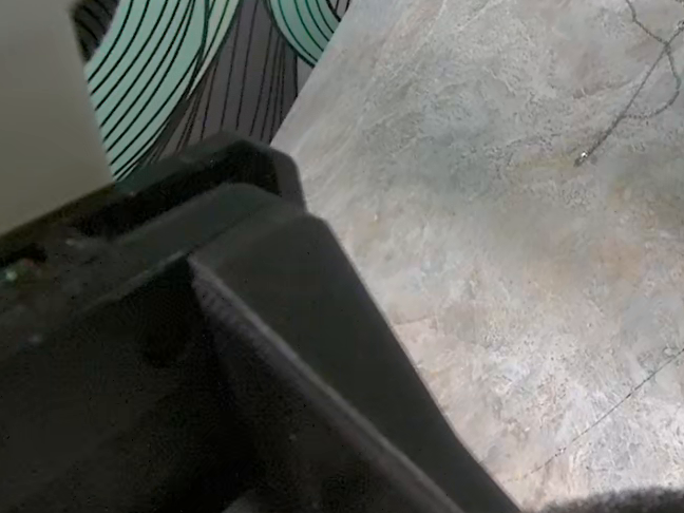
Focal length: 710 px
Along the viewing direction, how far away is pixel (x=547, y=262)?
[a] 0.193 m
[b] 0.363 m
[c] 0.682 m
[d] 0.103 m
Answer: b
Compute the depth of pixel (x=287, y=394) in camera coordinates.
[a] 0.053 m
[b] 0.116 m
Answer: b
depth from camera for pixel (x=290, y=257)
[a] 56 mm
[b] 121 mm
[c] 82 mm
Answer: b
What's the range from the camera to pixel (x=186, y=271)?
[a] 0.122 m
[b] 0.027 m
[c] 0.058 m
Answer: a
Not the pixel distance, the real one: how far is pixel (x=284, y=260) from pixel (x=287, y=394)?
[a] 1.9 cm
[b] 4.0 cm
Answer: a
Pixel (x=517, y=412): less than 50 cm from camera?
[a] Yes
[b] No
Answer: a
